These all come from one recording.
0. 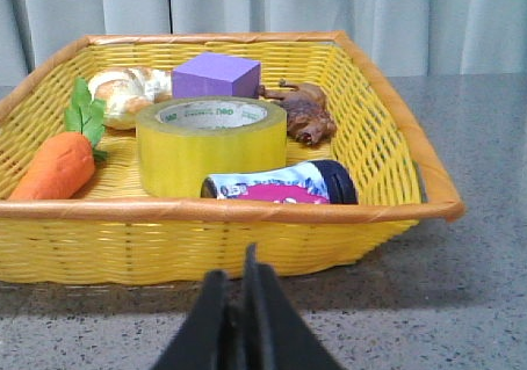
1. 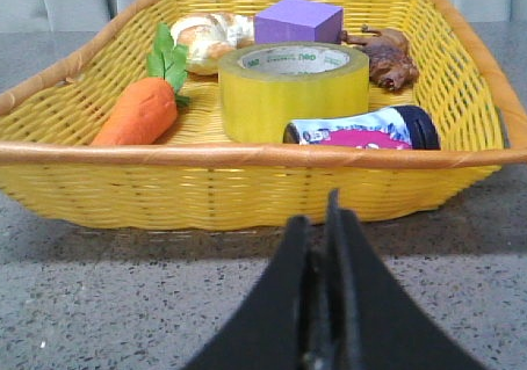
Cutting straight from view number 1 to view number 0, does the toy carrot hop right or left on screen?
left

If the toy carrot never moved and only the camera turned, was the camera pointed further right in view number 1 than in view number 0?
no

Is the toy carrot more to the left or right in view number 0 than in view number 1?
left

